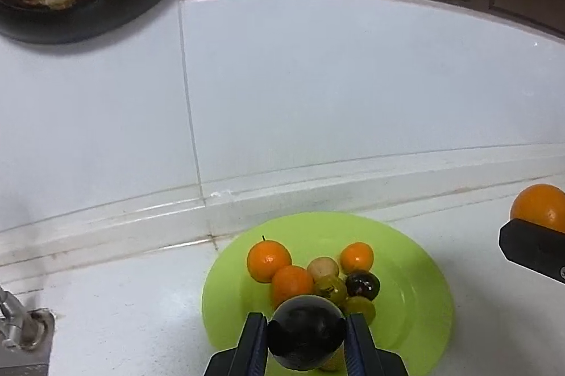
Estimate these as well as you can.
Query: Does the right side of the frame lie nearer to the green plate at column 418, row 280 than the left side does?
1. no
2. yes
Result: 2
Query: Pushing it toward the image centre, which direction does the green plate at column 418, row 280 go: left or right?
1. right
2. left
Result: 2
